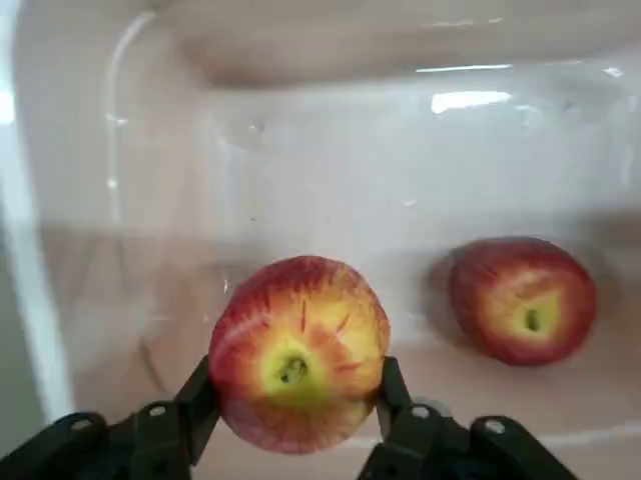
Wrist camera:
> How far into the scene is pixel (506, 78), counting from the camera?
Looks like 25.0 cm.
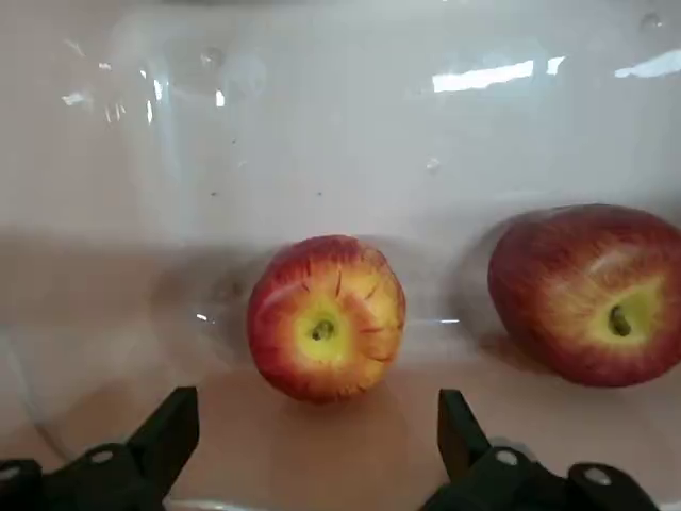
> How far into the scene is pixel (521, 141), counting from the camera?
Looks like 19.9 cm.
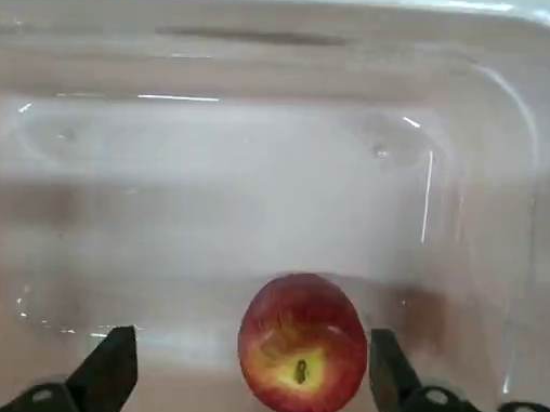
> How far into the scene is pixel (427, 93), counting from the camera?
Looks like 24.4 cm.
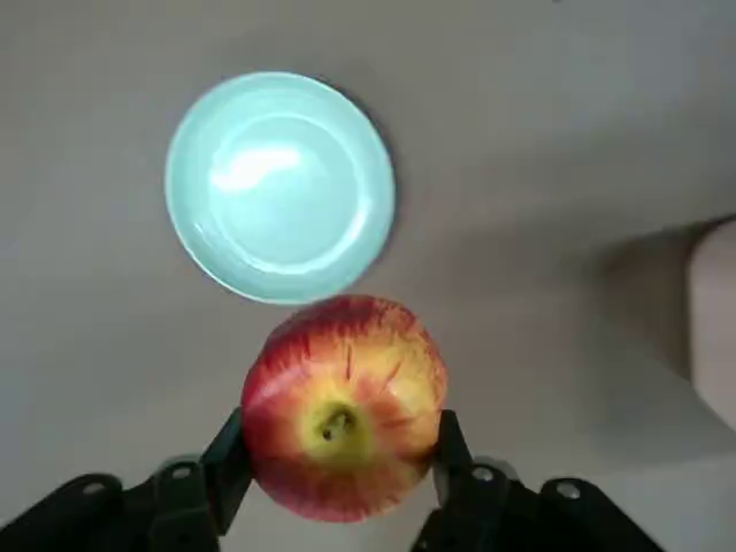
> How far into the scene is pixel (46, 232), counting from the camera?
Looks like 42.1 cm.
